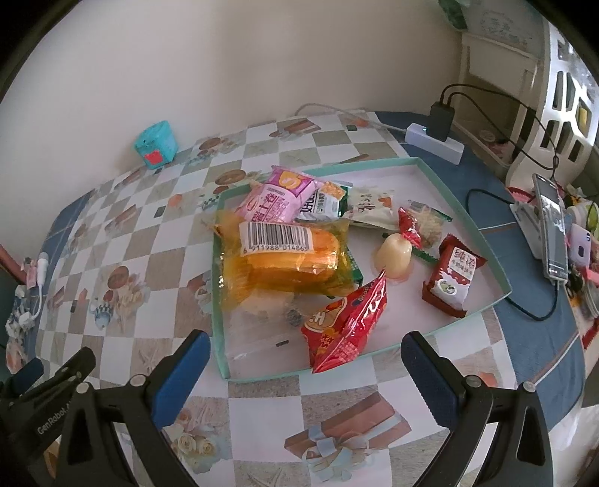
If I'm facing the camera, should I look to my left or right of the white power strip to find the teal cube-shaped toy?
Right
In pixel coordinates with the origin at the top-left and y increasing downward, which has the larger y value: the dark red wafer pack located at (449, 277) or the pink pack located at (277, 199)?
The dark red wafer pack
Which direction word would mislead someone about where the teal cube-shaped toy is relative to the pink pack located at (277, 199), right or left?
Right
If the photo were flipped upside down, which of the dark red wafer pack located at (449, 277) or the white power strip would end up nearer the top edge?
The dark red wafer pack
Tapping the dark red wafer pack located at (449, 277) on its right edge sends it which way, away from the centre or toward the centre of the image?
Toward the centre
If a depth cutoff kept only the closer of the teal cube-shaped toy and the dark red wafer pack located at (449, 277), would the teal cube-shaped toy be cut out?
Yes
